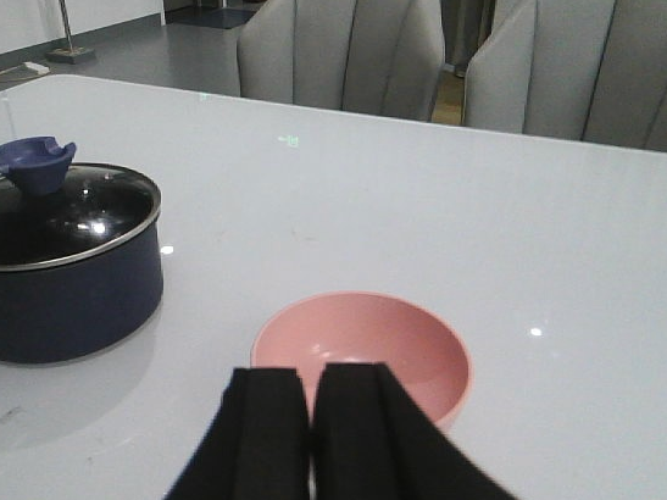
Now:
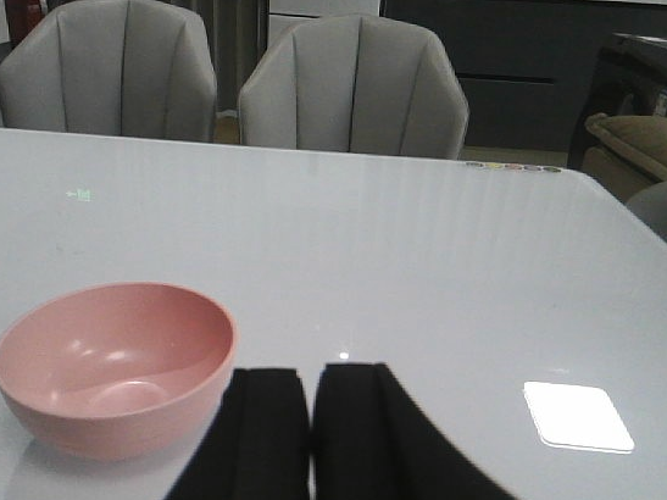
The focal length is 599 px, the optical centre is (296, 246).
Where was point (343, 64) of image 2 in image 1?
[592, 30]
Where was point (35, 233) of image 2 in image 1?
[273, 214]
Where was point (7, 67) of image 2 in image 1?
[248, 31]
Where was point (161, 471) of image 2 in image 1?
hidden
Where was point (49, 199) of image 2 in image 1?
[284, 178]
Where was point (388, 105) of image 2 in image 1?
[642, 79]
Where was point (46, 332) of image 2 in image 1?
[293, 333]
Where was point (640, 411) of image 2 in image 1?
out of view
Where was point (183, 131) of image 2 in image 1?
[404, 99]
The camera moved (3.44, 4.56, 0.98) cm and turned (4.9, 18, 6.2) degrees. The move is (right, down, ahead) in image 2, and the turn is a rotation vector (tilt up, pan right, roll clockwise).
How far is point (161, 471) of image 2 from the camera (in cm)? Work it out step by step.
Same point in image 1: hidden, so can't triangulate
Depth by eye ~ 33.3 cm
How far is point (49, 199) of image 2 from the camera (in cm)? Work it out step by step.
Same point in image 1: (284, 178)
Lens distortion: small
Without the rotation = (284, 178) rotated by (-4.9, -18, -6.2) degrees = (84, 240)
Parallax in y = 240 - 199 = 41 px
Pixels from centre = 240 - 246 = -6 px
Depth = (focal length * move down - pixels from centre * move ahead) / parallax = (599 * 4.56 - (-6) * 0.98) / 41 = (2731.44 - (-5.88)) / 41 = 2737.32 / 41 = 66.8 cm
